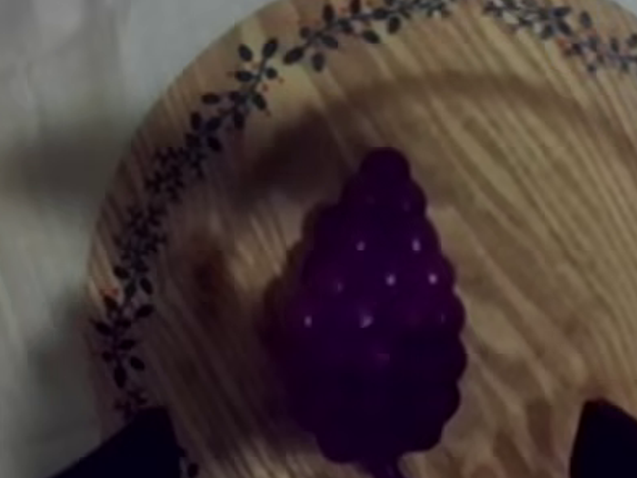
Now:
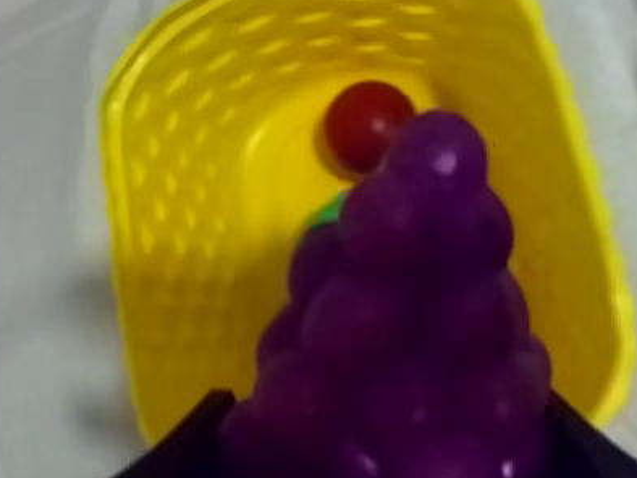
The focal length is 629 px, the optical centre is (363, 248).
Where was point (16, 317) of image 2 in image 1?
out of view
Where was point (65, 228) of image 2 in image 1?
out of view
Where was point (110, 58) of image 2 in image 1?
out of view
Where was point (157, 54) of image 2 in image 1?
out of view
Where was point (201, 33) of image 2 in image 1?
out of view
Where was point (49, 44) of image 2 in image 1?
out of view
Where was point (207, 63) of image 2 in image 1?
out of view
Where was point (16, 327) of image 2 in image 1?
out of view
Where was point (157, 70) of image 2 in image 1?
out of view
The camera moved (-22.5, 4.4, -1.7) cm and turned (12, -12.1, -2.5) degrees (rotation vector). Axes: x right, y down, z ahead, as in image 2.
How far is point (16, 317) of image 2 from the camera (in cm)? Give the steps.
In image 1: out of view, so can't triangulate
Estimated depth ≈ 39.3 cm
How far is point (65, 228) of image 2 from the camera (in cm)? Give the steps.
In image 1: out of view, so can't triangulate
Estimated depth ≈ 39.1 cm
